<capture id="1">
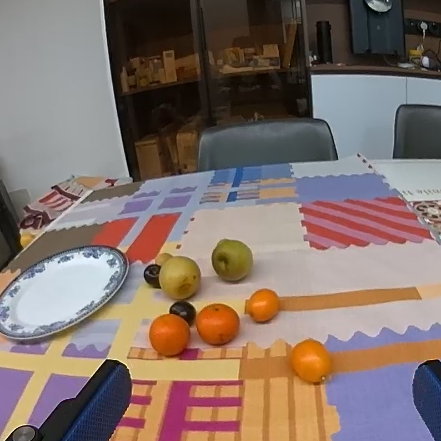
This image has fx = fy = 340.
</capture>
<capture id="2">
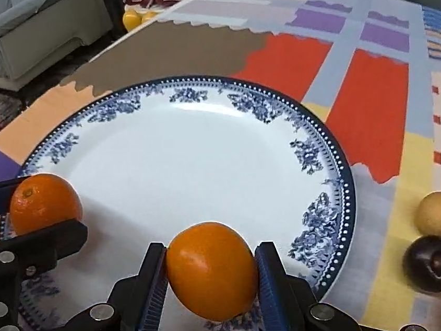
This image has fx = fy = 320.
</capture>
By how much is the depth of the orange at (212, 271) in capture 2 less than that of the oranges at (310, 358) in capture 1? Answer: 0.164 m
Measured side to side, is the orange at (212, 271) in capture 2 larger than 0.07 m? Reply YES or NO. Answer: NO
